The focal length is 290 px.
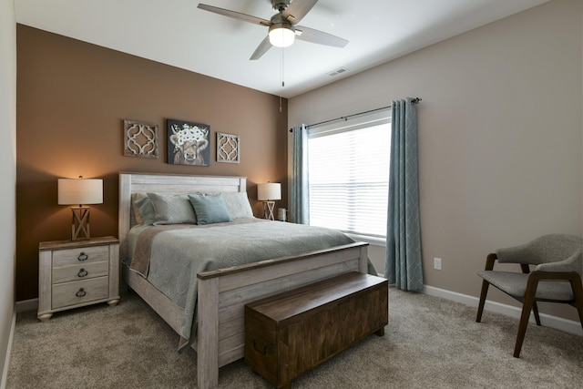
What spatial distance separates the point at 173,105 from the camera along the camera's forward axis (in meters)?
3.85

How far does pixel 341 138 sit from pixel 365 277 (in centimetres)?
246

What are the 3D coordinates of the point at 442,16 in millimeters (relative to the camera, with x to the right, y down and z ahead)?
(1443, -1700, 2758)

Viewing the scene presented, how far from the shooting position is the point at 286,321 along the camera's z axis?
1621 mm

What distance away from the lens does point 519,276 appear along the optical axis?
2.34m

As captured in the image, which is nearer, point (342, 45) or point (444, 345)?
point (444, 345)

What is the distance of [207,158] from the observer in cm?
416

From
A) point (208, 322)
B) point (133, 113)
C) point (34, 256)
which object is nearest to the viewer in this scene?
point (208, 322)

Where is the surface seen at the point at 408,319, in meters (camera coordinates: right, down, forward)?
(1.08, 1.15, 2.65)

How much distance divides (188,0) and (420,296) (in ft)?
12.3

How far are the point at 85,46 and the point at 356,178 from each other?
11.9 feet

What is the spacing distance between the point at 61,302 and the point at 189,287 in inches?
70.1

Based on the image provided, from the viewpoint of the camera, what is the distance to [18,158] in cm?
284

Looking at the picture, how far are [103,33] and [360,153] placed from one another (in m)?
3.32

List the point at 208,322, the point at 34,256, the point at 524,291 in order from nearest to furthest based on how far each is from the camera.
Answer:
the point at 208,322
the point at 524,291
the point at 34,256

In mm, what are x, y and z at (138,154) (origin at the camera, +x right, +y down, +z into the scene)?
(-1887, -496, 3564)

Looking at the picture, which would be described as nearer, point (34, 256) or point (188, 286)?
point (188, 286)

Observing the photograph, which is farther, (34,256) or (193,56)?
(193,56)

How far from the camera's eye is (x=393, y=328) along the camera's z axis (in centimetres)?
246

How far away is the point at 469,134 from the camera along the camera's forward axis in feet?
9.82

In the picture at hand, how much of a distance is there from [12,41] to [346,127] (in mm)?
3638

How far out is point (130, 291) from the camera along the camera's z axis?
330cm

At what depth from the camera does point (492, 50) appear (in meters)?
2.84
